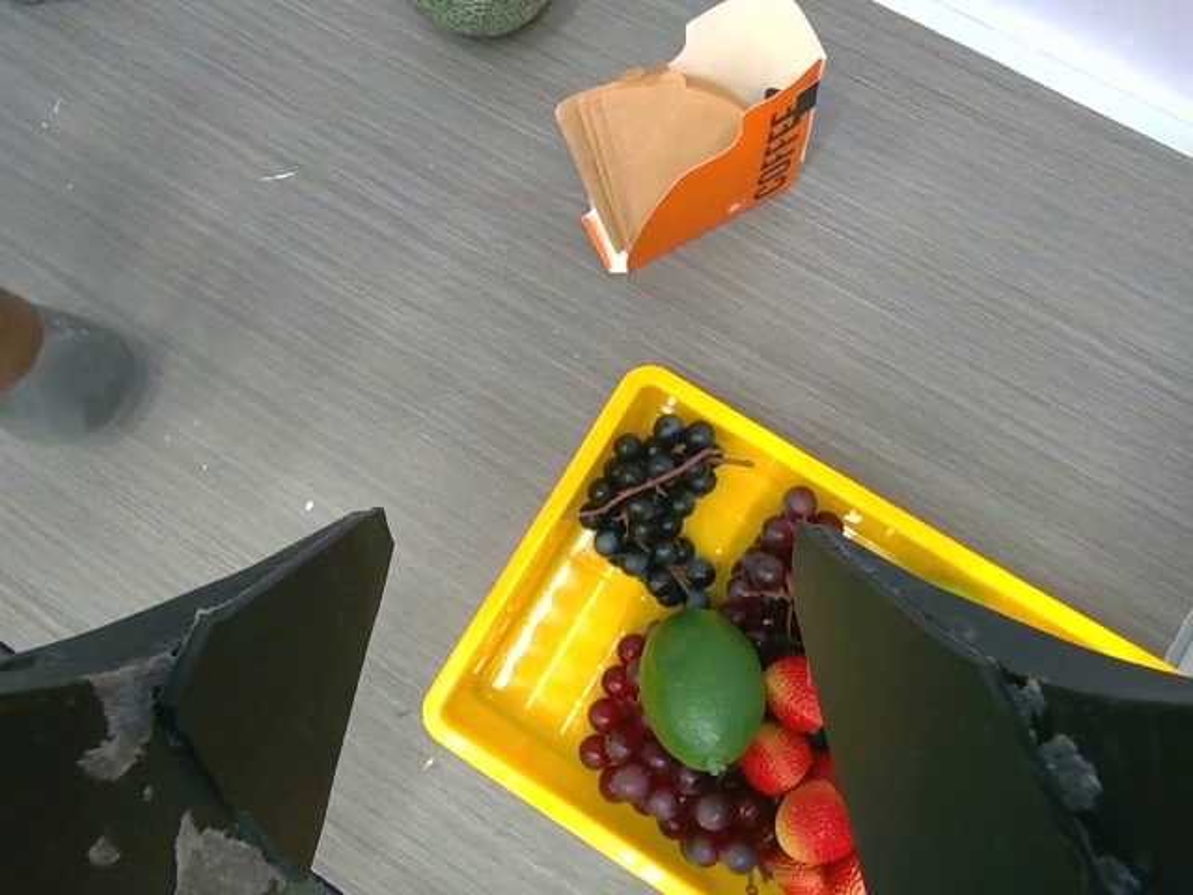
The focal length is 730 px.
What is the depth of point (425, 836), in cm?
45.9
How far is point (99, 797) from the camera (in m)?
0.065
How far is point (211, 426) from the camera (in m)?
0.503
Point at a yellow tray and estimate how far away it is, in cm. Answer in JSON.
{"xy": [515, 688], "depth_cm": 46.4}
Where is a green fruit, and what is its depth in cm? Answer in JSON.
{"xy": [701, 685], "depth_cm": 35.8}
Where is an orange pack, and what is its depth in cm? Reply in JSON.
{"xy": [690, 140], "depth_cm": 44.5}
